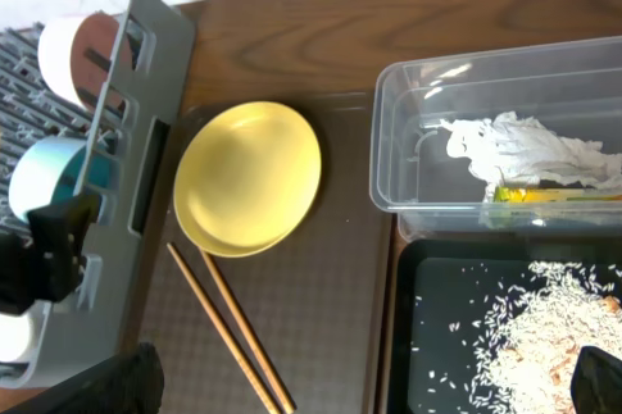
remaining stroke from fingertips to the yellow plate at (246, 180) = 0.391 metres
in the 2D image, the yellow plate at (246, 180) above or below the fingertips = above
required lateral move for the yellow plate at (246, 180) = left
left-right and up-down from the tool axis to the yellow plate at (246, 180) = left by 0.136 metres, down by 0.078 metres
